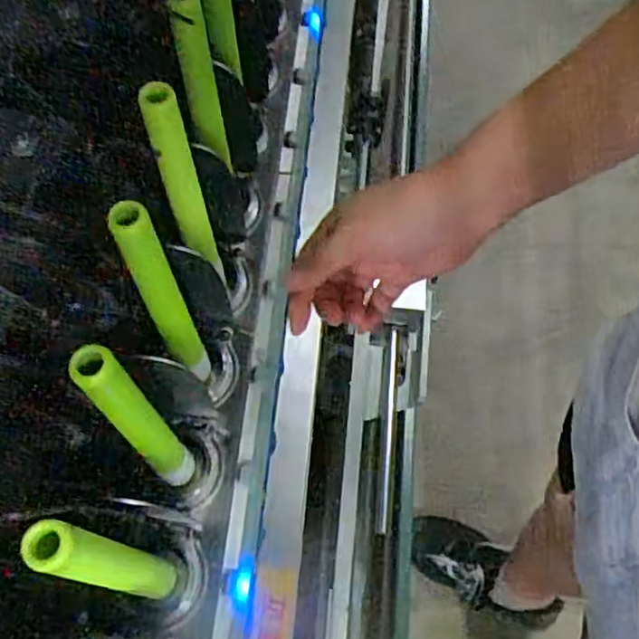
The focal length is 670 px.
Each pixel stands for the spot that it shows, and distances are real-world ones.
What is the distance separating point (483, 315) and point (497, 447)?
0.270 metres

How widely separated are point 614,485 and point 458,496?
868 mm

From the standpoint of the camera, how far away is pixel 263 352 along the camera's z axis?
499 millimetres

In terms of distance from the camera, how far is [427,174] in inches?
14.44

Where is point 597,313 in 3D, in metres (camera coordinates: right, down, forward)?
(0.599, -0.013, 1.450)

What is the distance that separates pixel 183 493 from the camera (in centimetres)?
45.1

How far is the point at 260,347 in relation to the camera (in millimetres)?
500

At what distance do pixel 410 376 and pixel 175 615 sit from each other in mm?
629

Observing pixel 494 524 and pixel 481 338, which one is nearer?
pixel 494 524

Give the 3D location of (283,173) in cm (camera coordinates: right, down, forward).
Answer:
(-3.0, -12.3, 56.8)

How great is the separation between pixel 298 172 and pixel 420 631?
0.930 metres

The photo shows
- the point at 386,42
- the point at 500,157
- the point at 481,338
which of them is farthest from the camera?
the point at 386,42

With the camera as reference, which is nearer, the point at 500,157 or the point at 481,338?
the point at 500,157

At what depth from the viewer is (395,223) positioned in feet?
1.254

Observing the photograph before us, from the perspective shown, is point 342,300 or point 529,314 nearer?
point 342,300

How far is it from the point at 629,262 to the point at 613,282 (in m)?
0.057

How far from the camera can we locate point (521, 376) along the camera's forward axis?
1383 millimetres

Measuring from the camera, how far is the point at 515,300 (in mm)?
1407

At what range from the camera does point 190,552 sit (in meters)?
0.437

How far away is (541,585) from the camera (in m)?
0.964

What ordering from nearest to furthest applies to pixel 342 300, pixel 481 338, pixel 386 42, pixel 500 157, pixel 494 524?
1. pixel 500 157
2. pixel 342 300
3. pixel 494 524
4. pixel 481 338
5. pixel 386 42

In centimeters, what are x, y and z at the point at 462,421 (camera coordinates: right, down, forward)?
(28.5, 20.2, 133.8)

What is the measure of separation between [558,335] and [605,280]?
171 mm
